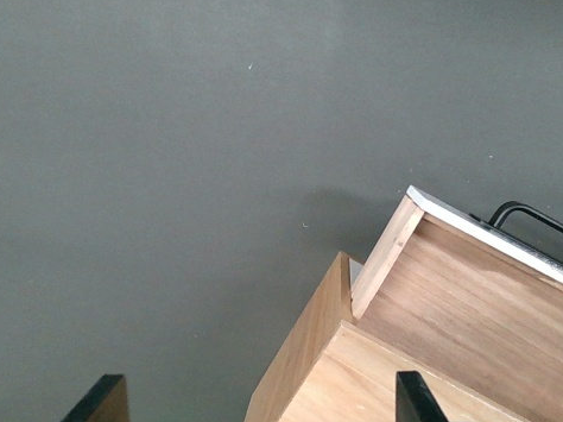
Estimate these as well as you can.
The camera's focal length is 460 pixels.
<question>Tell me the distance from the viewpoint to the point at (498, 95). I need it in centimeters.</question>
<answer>52.7 centimeters</answer>
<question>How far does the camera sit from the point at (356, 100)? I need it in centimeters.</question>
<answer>54.7 centimeters</answer>
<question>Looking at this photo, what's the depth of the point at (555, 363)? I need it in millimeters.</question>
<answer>459 millimeters</answer>
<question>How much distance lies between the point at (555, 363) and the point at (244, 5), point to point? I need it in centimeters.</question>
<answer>51.6 centimeters</answer>
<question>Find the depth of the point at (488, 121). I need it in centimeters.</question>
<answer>53.5 centimeters</answer>
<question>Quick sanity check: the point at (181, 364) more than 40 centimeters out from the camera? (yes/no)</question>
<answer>yes</answer>
